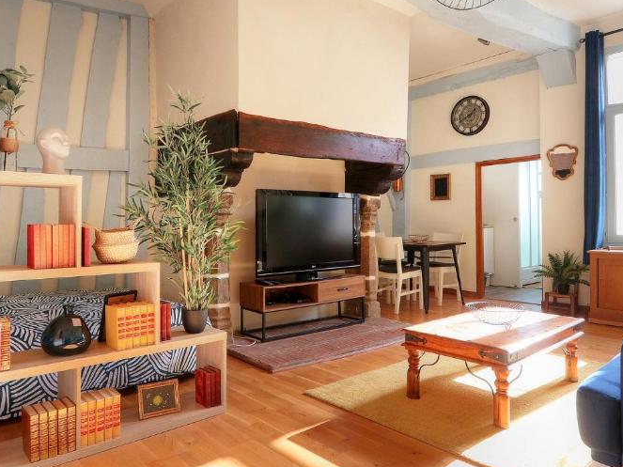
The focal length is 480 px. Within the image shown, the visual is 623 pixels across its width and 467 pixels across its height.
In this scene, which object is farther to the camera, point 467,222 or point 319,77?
point 467,222

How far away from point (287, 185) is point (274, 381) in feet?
7.42

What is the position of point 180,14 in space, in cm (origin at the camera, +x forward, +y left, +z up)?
(437, 123, 206)

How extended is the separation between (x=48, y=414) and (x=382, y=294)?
475cm

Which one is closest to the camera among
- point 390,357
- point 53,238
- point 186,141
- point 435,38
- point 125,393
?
point 53,238

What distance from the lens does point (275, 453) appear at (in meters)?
2.24

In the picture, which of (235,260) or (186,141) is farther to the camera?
(235,260)

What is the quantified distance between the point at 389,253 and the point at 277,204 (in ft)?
5.78

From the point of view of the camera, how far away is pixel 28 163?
158 inches

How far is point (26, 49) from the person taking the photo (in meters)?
4.07

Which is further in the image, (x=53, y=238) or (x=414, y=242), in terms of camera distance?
(x=414, y=242)

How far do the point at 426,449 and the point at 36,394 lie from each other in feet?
6.71

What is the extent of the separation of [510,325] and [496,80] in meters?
4.64

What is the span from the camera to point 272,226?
4328mm

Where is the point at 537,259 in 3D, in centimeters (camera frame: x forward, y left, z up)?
(858, -387, -45)

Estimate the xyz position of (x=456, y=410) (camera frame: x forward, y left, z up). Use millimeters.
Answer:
(2783, -809, -995)

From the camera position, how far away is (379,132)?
4966 millimetres

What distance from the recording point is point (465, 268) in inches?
276

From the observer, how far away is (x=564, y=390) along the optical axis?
10.2 feet

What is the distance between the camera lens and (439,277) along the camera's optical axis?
20.5 feet

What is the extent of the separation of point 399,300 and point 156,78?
12.0ft

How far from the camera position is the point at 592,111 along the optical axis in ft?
17.7

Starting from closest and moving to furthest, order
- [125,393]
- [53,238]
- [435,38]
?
[53,238], [125,393], [435,38]
